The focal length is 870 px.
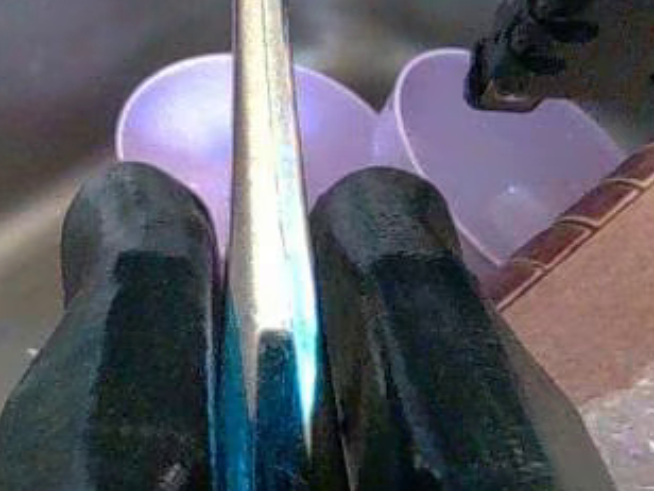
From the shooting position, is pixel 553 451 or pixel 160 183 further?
pixel 160 183

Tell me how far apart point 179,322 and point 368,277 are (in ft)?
0.06

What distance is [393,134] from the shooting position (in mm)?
371

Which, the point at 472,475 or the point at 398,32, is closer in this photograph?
the point at 472,475

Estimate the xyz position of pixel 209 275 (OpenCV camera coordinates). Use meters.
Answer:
(-0.011, 0.003, 0.082)

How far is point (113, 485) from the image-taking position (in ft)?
0.18

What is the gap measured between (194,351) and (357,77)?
50.6cm

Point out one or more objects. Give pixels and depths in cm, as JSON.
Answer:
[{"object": "shiny handle", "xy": [266, 307], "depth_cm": 8.2}]

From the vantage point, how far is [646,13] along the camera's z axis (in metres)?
0.09

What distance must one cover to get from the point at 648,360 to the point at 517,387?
0.14 metres

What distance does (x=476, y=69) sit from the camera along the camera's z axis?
10.9 centimetres

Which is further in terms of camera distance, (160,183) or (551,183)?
(551,183)

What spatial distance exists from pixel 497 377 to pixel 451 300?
0.01m

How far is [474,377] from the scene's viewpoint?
0.219 ft

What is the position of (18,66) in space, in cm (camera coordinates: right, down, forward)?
(-16.6, -9.6, 43.5)

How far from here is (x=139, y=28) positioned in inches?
18.79

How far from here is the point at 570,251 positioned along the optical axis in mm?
230

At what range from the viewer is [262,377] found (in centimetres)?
7.7
